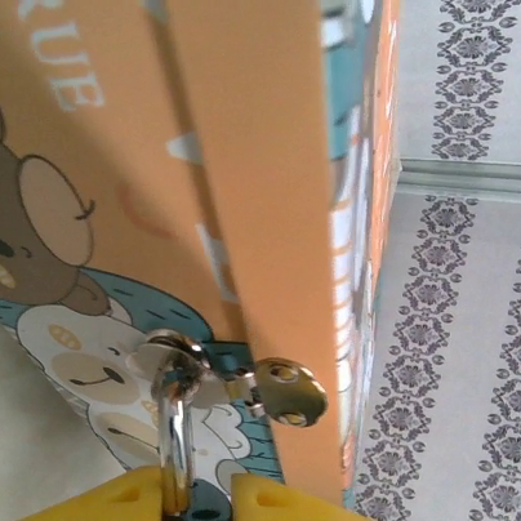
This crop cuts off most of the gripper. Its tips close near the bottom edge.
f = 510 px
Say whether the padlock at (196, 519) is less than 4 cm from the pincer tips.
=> Yep.
